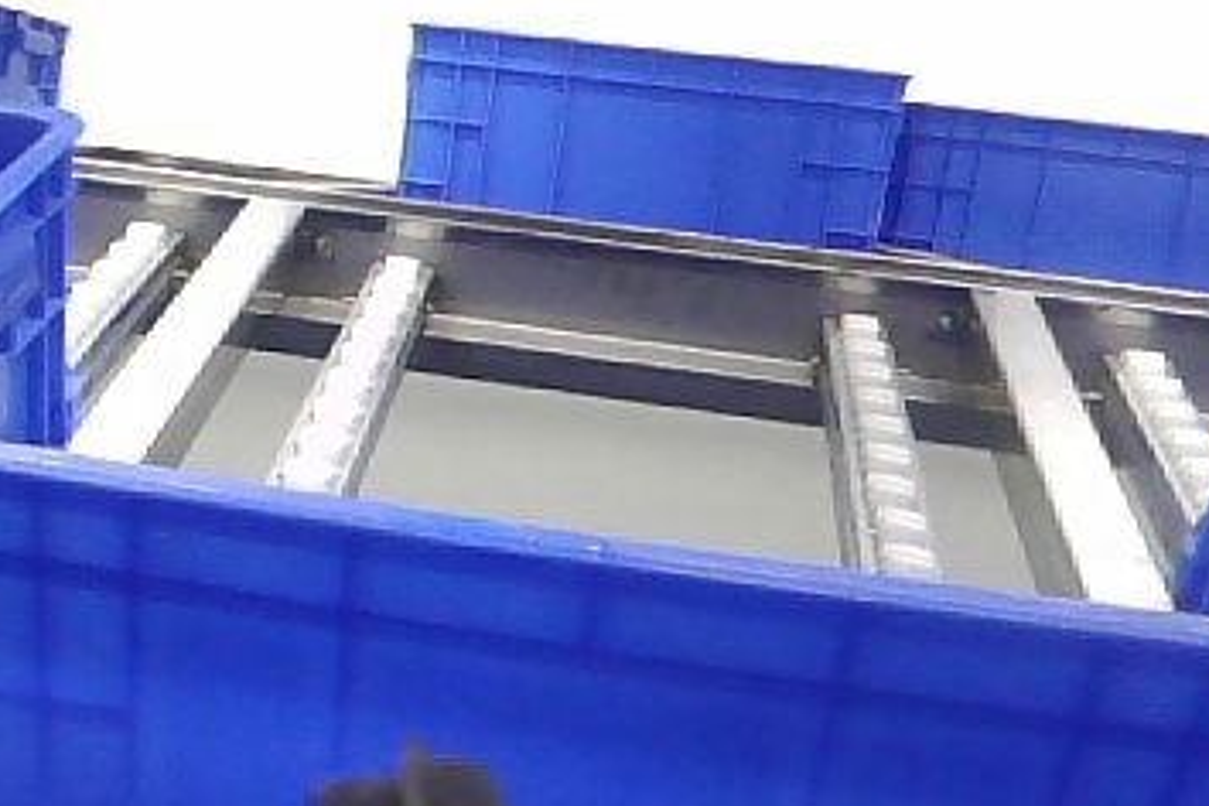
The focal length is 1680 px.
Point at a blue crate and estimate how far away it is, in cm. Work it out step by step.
Location: (565, 128)
Opposite edges: (409, 113), (888, 163)
Apparent span = √((888 − 409)² + (163 − 113)²) = 482 px
Physical span ≈ 41.7 cm
Depth = focal length × physical span / apparent span = 1680 × 41.7 / 482 = 145.3 cm
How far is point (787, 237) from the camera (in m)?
1.474
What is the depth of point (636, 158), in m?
1.478
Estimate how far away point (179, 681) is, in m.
0.507
